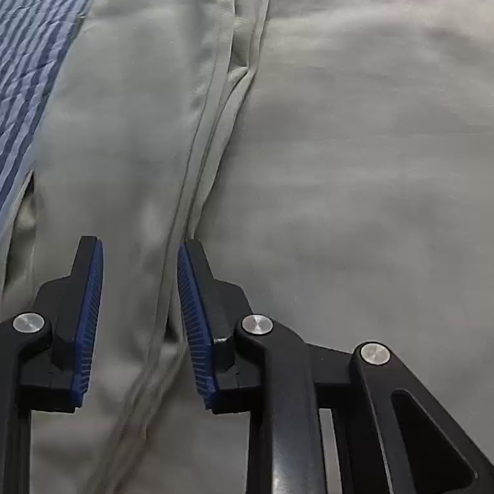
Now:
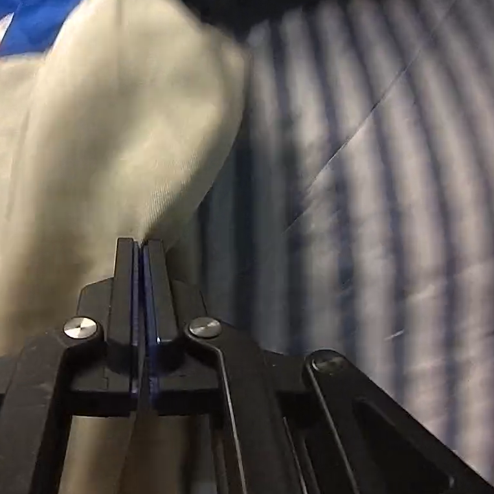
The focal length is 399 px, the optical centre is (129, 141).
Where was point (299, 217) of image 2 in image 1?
out of view
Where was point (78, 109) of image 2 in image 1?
out of view
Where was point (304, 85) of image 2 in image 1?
out of view
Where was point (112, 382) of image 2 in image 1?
on the gripper
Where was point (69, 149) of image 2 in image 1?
out of view
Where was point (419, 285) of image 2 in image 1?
out of view
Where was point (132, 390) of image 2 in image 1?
on the gripper
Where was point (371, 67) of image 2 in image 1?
out of view
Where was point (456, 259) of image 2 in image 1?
out of view
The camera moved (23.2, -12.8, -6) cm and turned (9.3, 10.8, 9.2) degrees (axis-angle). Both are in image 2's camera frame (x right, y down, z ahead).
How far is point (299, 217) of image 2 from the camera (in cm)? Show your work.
Same point in image 1: out of view, so can't triangulate
Depth by eye ≈ 15.2 cm
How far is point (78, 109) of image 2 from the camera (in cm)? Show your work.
Same point in image 1: out of view, so can't triangulate
Depth by eye ≈ 13.9 cm
